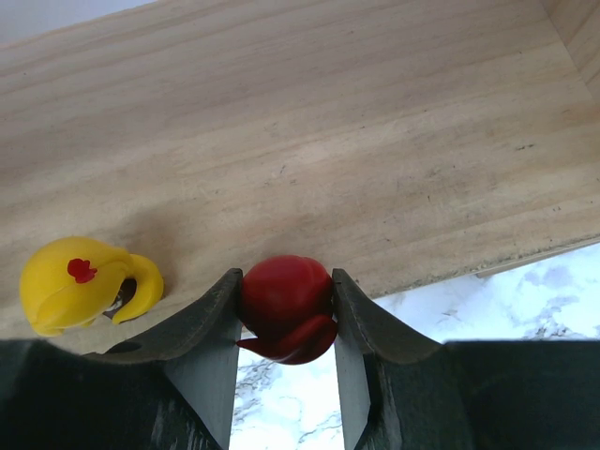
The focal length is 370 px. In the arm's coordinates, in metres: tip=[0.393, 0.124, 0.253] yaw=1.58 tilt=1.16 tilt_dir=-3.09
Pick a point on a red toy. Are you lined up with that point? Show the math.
Red toy: pixel (286, 307)
Going straight down, the gripper lands at: (287, 275)
Gap right in the picture ~ 0.003 m
Gap up in the picture ~ -0.014 m
Picture right, in the arm's axes = (cos(yaw), sin(yaw)) = (cos(1.58), sin(1.58)) = (-0.009, 1.000)
Picture up, in the arm's axes = (-sin(yaw), cos(yaw)) = (-1.000, -0.009)
Move = gap right * picture right + gap up * picture up = 0.003 * (-0.009, 1.000) + (-0.014) * (-1.000, -0.009) = (0.014, 0.003) m
Target = tip + move = (0.393, 0.124) + (0.014, 0.003) = (0.407, 0.127) m
Distance to move = sqrt(0.014**2 + 0.003**2) = 0.014 m
Lined up (within 0.02 m)? 0.014 < 0.02, so yes
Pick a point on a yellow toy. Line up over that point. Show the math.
Yellow toy: pixel (71, 280)
Going straight down, the gripper lands at: (287, 275)
Gap right in the picture ~ -0.068 m
Gap up in the picture ~ -0.005 m
Picture right, in the arm's axes = (cos(yaw), sin(yaw)) = (cos(1.58), sin(1.58)) = (-0.009, 1.000)
Picture up, in the arm's axes = (-sin(yaw), cos(yaw)) = (-1.000, -0.009)
Move = gap right * picture right + gap up * picture up = -0.068 * (-0.009, 1.000) + (-0.005) * (-1.000, -0.009) = (0.006, -0.068) m
Target = tip + move = (0.393, 0.124) + (0.006, -0.068) = (0.399, 0.056) m
Distance to move = sqrt(0.006**2 + (-0.068)**2) = 0.068 m
Lined up before the move (within 0.02 m)? 0.068 >= 0.02, so no
